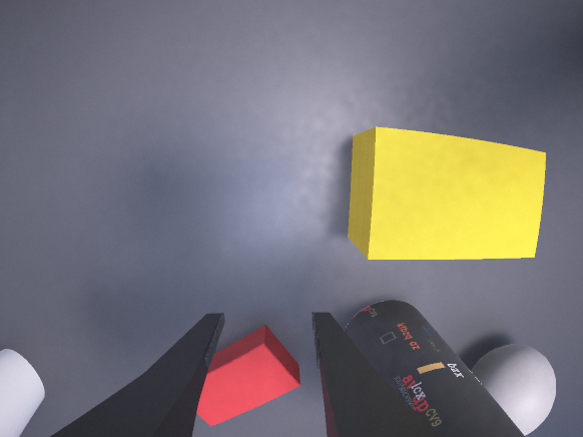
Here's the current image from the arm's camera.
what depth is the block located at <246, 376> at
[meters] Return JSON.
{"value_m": 0.158}

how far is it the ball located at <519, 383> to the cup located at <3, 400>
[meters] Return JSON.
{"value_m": 0.338}

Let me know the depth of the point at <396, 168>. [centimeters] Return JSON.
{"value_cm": 12.1}

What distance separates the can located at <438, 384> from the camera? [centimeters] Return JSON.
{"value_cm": 9.5}

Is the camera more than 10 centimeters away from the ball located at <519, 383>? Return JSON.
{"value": true}

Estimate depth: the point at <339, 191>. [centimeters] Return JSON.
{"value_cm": 16.5}

